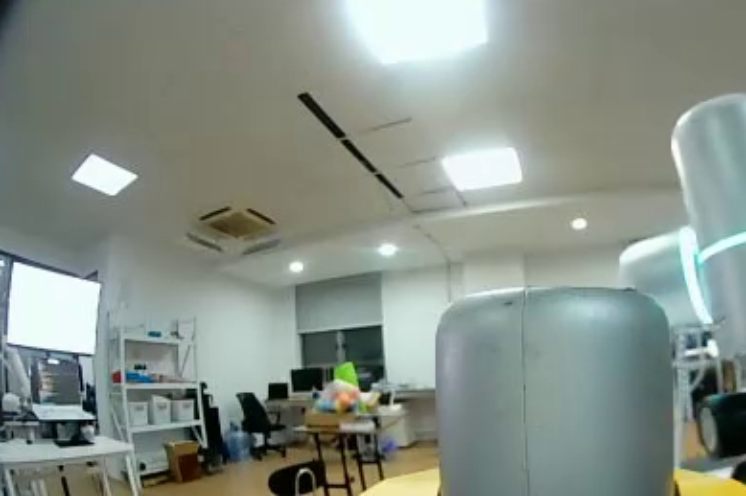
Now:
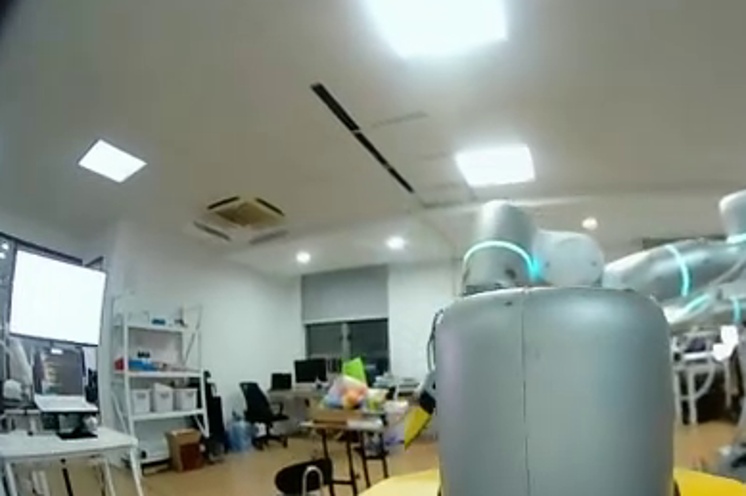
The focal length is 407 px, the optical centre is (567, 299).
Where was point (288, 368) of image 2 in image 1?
[284, 378]
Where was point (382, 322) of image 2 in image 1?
[376, 329]
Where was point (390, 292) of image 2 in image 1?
[383, 299]
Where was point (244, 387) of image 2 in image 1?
[241, 398]
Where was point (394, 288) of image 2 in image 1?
[387, 295]
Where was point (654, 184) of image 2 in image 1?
[642, 183]
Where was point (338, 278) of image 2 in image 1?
[331, 287]
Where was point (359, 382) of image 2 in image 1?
[351, 385]
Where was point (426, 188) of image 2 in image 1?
[415, 194]
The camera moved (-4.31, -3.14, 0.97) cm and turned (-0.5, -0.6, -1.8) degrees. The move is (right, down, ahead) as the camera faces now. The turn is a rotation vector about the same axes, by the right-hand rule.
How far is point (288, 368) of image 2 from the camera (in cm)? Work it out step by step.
Match in image 1: (284, 378)
Lens distortion: too large to triangulate
Depth ≈ 494.5 cm
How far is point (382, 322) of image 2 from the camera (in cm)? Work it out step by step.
Match in image 1: (376, 329)
Lens distortion: too large to triangulate
Depth ≈ 500.2 cm
